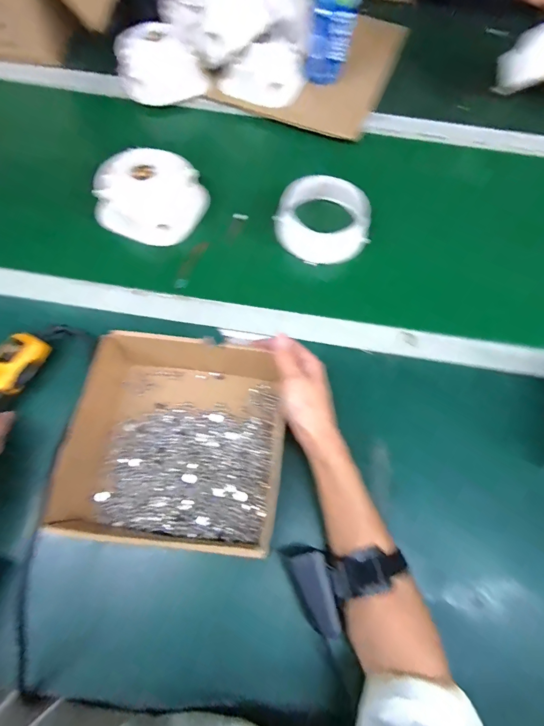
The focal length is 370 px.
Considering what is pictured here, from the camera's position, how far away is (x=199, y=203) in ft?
1.815

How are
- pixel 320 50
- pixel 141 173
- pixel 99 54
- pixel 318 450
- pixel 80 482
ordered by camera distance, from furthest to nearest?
1. pixel 99 54
2. pixel 320 50
3. pixel 141 173
4. pixel 80 482
5. pixel 318 450

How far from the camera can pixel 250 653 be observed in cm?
38.6

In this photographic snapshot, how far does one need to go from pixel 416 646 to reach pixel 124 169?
2.102ft

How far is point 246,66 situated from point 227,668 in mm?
892

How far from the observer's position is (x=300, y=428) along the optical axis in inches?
14.70

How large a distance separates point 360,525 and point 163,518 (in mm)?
203

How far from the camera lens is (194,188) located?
535 mm

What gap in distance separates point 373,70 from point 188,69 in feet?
1.085

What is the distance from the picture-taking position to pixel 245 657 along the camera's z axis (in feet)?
1.263

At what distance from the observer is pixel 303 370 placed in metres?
0.382

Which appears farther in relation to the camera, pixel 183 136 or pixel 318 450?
pixel 183 136

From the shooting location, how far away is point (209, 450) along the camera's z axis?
16.71 inches

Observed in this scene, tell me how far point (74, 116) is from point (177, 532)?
88.8 centimetres

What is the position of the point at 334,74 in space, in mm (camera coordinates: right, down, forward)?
(113, -518, 673)

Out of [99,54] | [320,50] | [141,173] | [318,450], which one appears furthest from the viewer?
[99,54]

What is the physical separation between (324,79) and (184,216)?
0.397 meters

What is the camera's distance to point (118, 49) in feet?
2.081

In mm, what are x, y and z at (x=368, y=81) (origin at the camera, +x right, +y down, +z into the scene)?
(172, -503, 670)

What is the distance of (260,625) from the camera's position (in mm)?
399

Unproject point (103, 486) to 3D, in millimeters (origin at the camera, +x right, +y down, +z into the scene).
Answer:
(-185, 136, 411)

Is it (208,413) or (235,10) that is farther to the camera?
(235,10)

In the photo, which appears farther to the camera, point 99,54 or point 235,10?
point 99,54
